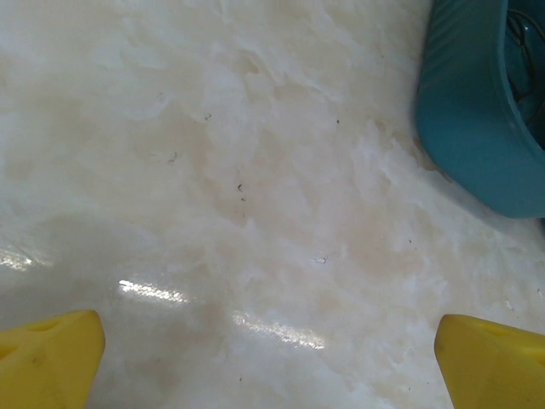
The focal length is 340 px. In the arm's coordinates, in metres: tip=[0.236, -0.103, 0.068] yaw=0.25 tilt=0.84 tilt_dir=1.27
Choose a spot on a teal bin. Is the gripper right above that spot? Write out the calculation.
Teal bin: pixel (481, 89)
Going straight down, the gripper lands at: (200, 314)
Error right in the picture ≈ 0.130 m
Error up in the picture ≈ 0.117 m
Picture right, in the arm's axes = (cos(yaw), sin(yaw)) = (cos(0.25), sin(0.25)) = (0.969, 0.247)
Picture up, in the arm's axes = (-sin(yaw), cos(yaw)) = (-0.247, 0.969)
Move = error right · picture right + error up · picture up = 0.130 · (0.969, 0.247) + 0.117 · (-0.247, 0.969) = (0.097, 0.145) m
Goal = tip + move = (0.236, -0.103) + (0.097, 0.145) = (0.333, 0.042) m
Distance to move = √(0.097² + 0.145²) = 0.174 m
Lined up (within 0.02 m)? 0.174 ≥ 0.02, so no
